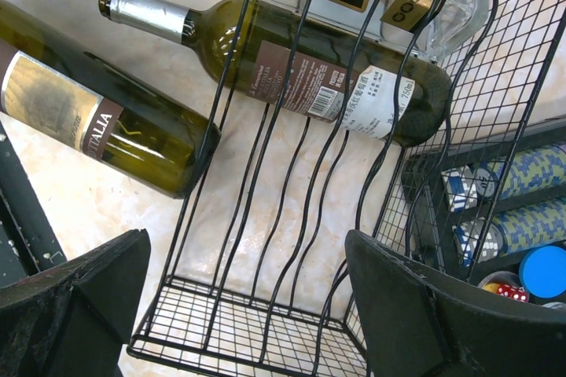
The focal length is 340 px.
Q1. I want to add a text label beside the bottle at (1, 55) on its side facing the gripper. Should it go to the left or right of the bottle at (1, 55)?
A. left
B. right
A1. B. right

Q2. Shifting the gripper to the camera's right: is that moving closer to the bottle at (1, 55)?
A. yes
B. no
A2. B. no

